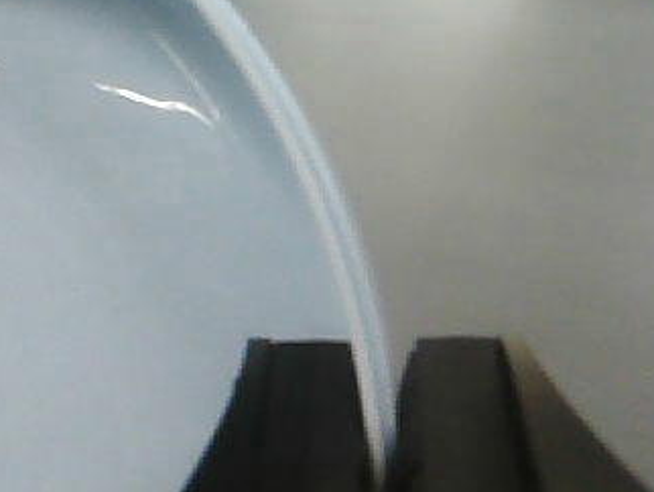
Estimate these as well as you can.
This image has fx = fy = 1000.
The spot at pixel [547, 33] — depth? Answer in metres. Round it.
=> The camera is 2.65 m from the spot at pixel [547, 33].
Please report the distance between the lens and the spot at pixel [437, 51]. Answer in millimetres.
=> The camera is 2579 mm from the spot at pixel [437, 51].
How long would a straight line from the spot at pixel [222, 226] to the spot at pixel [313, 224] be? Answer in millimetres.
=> The distance is about 24 mm.
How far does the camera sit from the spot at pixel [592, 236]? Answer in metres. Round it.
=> I'd estimate 1.88 m.
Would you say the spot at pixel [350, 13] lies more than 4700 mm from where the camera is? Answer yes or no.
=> no
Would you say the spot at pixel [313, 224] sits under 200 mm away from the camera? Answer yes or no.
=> yes
